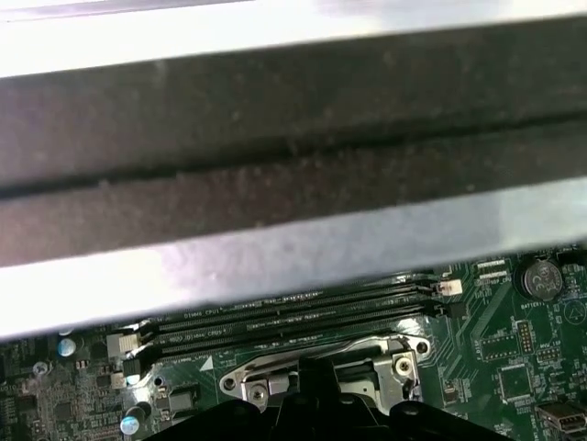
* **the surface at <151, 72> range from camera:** 0.9 inches
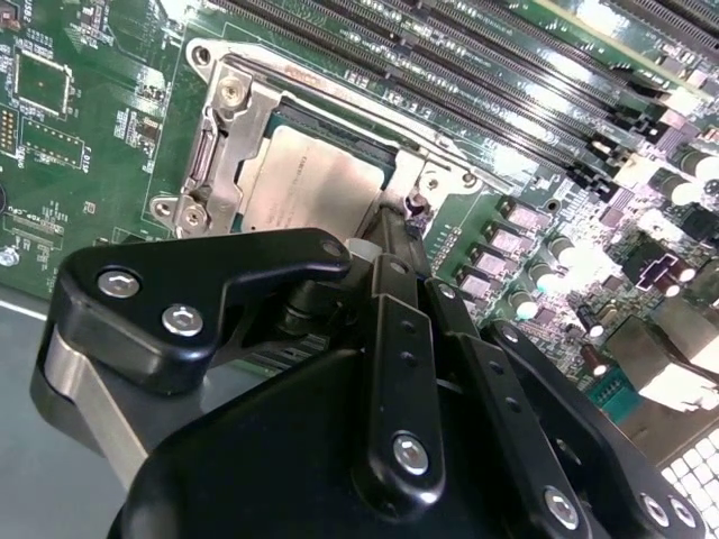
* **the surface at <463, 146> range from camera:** 5.7 inches
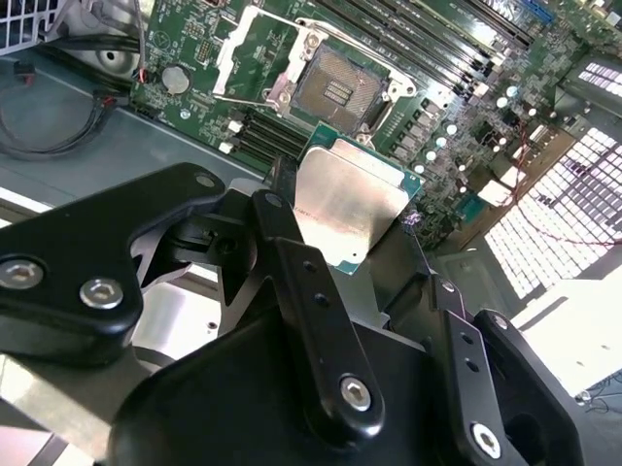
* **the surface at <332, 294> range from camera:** 3.2 inches
